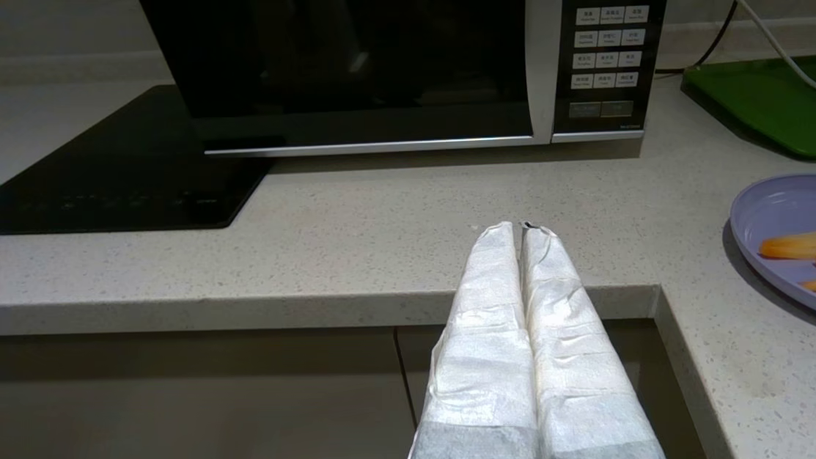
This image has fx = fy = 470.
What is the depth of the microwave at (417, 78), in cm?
46.4
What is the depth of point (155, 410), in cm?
50.4
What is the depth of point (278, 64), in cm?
45.7
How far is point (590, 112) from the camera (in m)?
0.483
